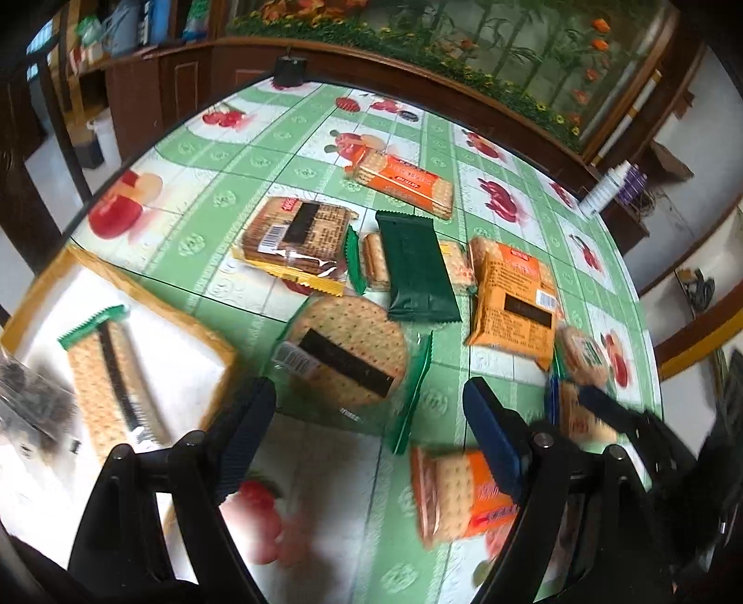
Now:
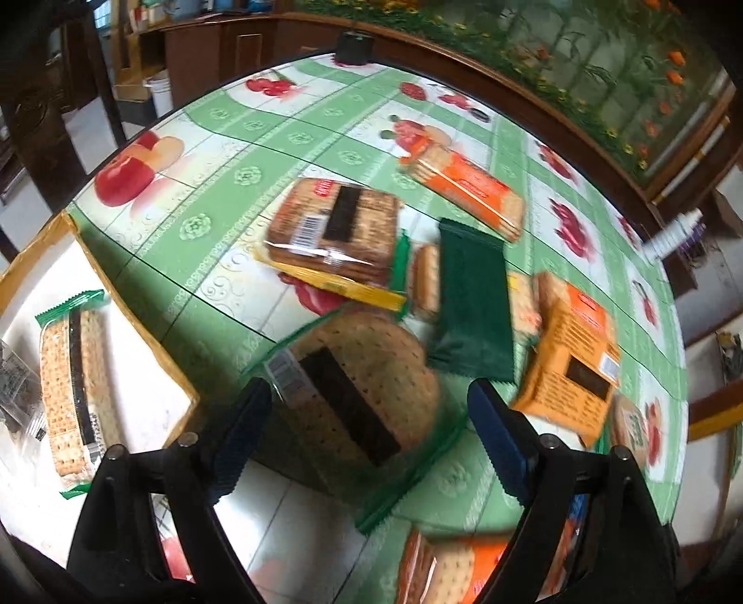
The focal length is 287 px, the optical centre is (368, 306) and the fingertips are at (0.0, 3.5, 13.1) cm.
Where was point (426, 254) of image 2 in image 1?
[372, 241]
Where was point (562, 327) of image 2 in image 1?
[494, 273]
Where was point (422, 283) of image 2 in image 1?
[373, 263]
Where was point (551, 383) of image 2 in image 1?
[494, 316]
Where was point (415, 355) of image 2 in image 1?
[376, 312]
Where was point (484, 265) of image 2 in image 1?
[419, 241]
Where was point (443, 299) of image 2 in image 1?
[390, 272]
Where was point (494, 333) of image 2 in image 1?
[437, 289]
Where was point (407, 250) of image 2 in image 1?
[357, 240]
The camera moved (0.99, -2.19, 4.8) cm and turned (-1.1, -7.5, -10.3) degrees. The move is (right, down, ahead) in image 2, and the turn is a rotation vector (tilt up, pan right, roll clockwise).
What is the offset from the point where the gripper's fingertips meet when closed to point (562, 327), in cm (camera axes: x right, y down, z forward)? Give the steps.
Same point in image 1: (494, 273)
Lens distortion: too large to triangulate
Depth by eye ≈ 14.6 cm
Right of the camera ≈ 11.9 cm
Down from the camera ≈ 1.3 cm
From the fingertips = (right, down, depth) - fingertips = (11.9, 1.3, 14.6) - (0.0, 3.5, 13.1) = (11.9, -2.2, 1.5) cm
Between the fingers? no
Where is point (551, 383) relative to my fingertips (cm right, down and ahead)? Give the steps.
Same point in image 1: (494, 316)
Lens distortion: too large to triangulate
Depth by eye ≈ 13.9 cm
Right of the camera ≈ 10.8 cm
Down from the camera ≈ 4.5 cm
From the fingertips = (right, down, depth) - fingertips = (10.8, 4.5, 13.9) - (0.0, 3.5, 13.1) = (10.8, 1.0, 0.8) cm
Between the fingers? no
